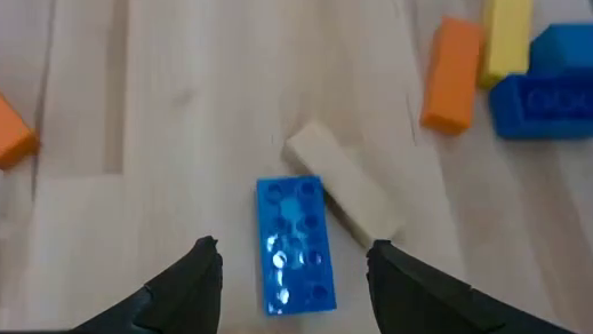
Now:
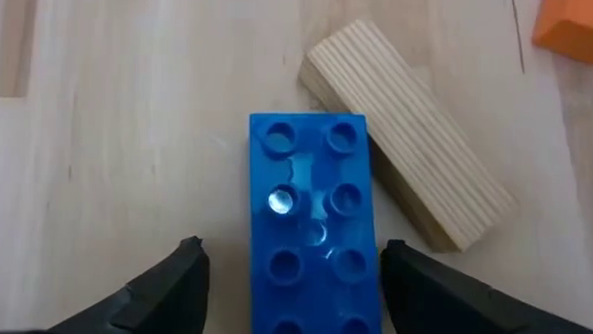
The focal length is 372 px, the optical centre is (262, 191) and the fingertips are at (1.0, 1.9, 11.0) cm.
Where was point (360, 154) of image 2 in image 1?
[317, 199]
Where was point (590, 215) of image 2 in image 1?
[459, 223]
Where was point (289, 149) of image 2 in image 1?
[279, 198]
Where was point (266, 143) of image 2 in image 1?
[267, 195]
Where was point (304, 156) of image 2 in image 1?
[287, 201]
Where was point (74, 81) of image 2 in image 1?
[151, 162]
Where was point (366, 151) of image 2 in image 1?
[321, 197]
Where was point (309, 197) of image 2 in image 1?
[290, 222]
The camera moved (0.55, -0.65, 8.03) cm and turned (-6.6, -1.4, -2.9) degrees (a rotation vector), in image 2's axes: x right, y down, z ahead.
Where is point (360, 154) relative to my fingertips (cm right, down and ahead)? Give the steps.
Same point in image 1: (317, 199)
Lens distortion: small
Without the rotation = (317, 199) rotated by (6.6, 1.4, 2.9) degrees = (327, 159)
Parallax in x = 327 - 360 = -33 px
Pixels from centre = 327 - 262 = 65 px
Depth = (focal length * move right - pixels from centre * move ahead) / parallax = (372 * 0.55 - 65 * 8.03) / (-33) = (204.6 - 521.95) / (-33) = -317.35 / (-33) = 9.6 cm
Right of the camera = (x - centre x) * depth / focal length = (360 - 262) * 9.6 / 372 = 2.5 cm
Down from the camera = (y - centre y) * depth / focal length = (154 - 191) * 9.6 / 372 = -1.0 cm
Offset = (right, down, depth) - fingertips = (2.5, -1.0, 9.6) - (1.0, 1.9, 11.0) = (1.5, -2.9, -1.4) cm
Would the fingertips close on that exact spot? no
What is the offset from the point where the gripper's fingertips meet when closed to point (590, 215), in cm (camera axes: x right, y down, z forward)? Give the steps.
Same point in image 1: (459, 223)
Lens distortion: small
Without the rotation = (459, 223) rotated by (6.6, 1.4, 2.9) degrees = (469, 190)
Parallax in x = 469 - 590 = -121 px
Pixels from centre = 469 - 262 = 207 px
Depth = (focal length * move right - pixels from centre * move ahead) / parallax = (372 * 0.55 - 207 * 8.03) / (-121) = (204.6 - 1662.21) / (-121) = -1457.61 / (-121) = 12.0 cm
Right of the camera = (x - centre x) * depth / focal length = (590 - 262) * 12.0 / 372 = 10.6 cm
Down from the camera = (y - centre y) * depth / focal length = (215 - 191) * 12.0 / 372 = 0.8 cm
Offset = (right, down, depth) - fingertips = (10.6, 0.8, 12.0) - (1.0, 1.9, 11.0) = (9.6, -1.1, 1.0) cm
Would the fingertips close on that exact spot? no
